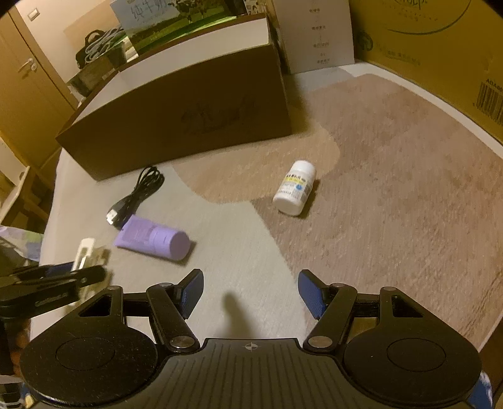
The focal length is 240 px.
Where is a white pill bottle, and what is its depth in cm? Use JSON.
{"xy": [294, 187], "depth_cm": 19.8}
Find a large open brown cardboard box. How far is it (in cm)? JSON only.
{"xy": [189, 116], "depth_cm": 24.6}
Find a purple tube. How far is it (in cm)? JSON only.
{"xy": [154, 238], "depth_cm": 20.9}
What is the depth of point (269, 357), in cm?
5.2
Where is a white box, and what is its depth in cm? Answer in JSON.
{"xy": [317, 35], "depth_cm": 29.4}
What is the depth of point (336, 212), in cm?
20.2
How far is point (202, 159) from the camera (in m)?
0.289
